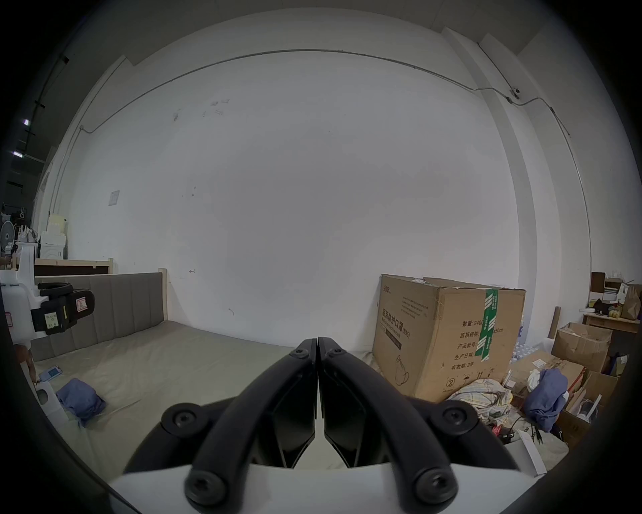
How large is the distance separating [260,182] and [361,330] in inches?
44.50

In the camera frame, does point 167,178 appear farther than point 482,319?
Yes

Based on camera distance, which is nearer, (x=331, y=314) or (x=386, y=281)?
(x=386, y=281)

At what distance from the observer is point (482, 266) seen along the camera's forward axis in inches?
43.55

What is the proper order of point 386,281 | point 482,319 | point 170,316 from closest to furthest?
point 482,319 → point 386,281 → point 170,316

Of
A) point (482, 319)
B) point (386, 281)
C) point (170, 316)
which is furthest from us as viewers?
point (170, 316)

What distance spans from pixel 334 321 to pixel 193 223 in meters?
1.155

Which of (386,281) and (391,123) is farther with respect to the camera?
(391,123)

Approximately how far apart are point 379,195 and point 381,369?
1.014 m

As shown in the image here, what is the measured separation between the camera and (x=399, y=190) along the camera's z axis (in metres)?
1.120

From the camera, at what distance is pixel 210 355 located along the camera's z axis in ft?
2.576

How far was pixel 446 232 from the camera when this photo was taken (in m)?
1.112

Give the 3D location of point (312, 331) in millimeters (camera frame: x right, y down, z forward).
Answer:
(-53, 448, 1101)

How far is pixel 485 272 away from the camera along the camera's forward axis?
1105mm

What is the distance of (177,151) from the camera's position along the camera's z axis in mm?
1137

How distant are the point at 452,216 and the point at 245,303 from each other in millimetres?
1507

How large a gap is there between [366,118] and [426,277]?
1.206 metres

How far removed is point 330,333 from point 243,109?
1.793m

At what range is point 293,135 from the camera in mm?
1135

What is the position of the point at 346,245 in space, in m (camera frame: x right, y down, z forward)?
(0.149, -0.069, 1.115)

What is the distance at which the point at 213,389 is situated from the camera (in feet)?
1.760

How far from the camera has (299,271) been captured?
1.112 meters

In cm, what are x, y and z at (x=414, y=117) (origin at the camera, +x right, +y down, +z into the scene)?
(74.3, -111.5, 113.2)
